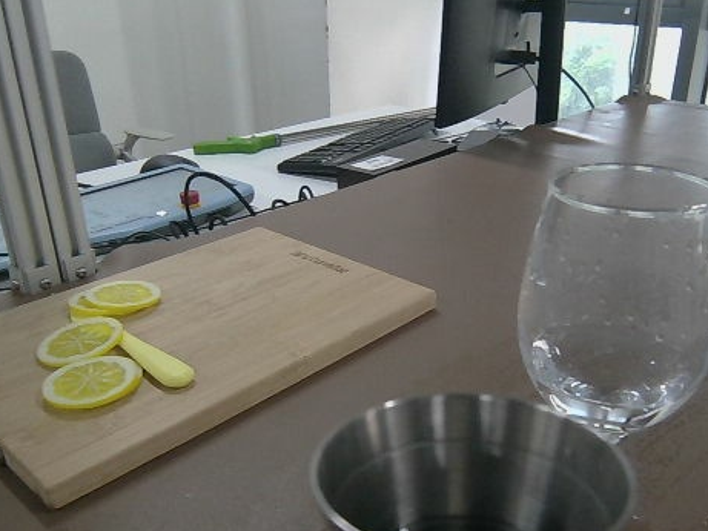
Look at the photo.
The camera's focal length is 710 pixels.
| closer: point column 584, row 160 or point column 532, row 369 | Point column 532, row 369 |
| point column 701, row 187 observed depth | 0.264 metres |
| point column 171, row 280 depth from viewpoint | 0.631 metres |
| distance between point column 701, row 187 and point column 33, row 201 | 0.540 metres |
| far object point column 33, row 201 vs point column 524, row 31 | Point column 524, row 31 |
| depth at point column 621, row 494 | 0.171 metres |
